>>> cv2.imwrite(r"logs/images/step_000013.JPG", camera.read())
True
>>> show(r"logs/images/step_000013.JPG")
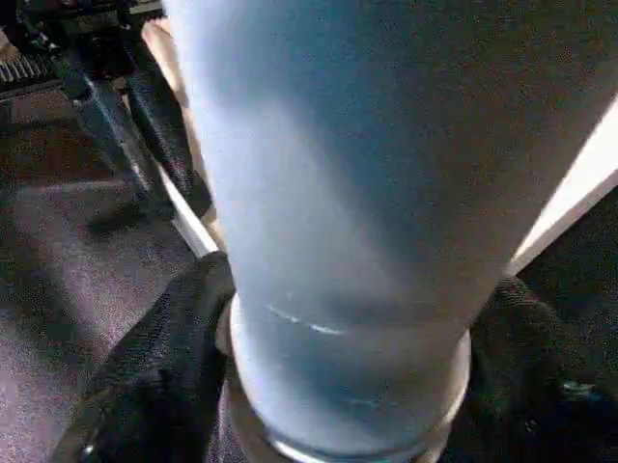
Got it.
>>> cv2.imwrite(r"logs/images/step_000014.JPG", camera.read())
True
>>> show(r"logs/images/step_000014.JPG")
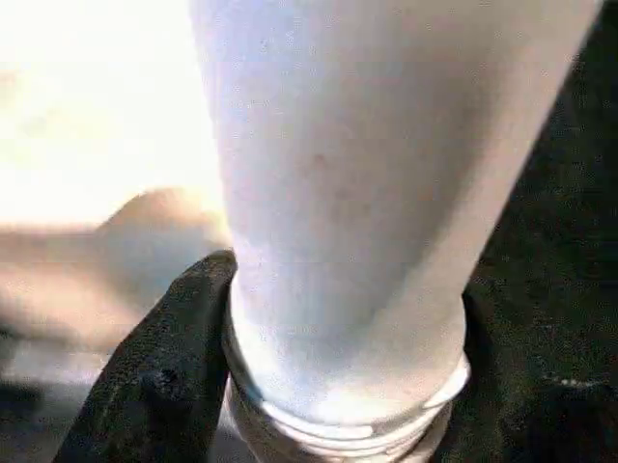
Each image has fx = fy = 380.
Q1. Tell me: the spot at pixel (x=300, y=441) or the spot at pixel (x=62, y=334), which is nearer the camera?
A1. spot at pixel (x=300, y=441)

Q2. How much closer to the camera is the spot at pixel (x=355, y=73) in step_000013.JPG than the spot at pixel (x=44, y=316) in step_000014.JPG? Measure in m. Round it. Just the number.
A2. 0.14

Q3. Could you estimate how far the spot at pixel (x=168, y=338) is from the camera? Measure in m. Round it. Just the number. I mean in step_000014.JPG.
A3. 0.07

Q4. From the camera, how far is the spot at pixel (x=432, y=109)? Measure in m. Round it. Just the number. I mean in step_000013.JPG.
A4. 0.04

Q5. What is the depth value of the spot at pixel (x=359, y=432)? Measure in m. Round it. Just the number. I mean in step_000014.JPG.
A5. 0.07

